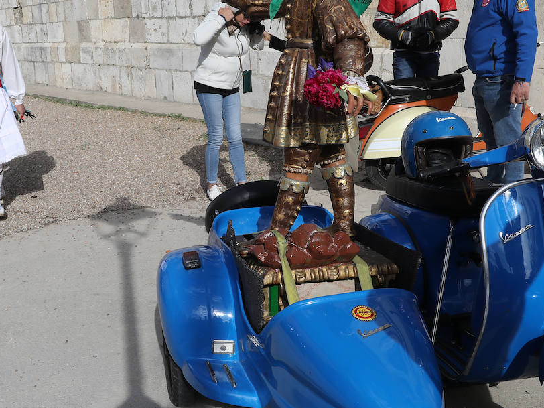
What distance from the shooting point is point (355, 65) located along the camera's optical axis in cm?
295

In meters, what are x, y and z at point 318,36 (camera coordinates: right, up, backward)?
(0.22, 0.78, -3.13)

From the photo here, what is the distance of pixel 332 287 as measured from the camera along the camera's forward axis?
8.35 ft

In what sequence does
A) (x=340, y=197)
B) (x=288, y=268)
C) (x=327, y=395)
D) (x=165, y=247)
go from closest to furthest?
(x=327, y=395)
(x=288, y=268)
(x=340, y=197)
(x=165, y=247)

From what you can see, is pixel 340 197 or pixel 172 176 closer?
pixel 340 197

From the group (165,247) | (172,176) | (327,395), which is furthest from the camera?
(172,176)

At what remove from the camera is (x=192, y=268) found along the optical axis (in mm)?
2835

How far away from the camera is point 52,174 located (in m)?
7.12

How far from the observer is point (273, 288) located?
2.52 metres

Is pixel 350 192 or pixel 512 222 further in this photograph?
pixel 350 192

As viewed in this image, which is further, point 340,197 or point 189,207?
point 189,207

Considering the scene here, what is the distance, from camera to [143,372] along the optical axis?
10.3 ft

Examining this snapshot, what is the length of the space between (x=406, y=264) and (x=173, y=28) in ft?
34.1

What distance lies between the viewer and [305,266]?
2.55 metres

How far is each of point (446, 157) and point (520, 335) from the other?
998 mm

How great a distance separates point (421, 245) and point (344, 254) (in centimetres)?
38

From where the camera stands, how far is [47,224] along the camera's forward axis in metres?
5.45

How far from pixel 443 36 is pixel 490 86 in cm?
110

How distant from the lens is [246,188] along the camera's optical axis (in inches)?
145

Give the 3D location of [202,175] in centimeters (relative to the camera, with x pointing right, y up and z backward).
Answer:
(-70, 28, -677)

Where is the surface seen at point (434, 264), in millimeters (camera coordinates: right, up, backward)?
(648, -243, -2699)

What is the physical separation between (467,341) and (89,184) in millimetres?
4881

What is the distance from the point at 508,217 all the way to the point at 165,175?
16.5 feet
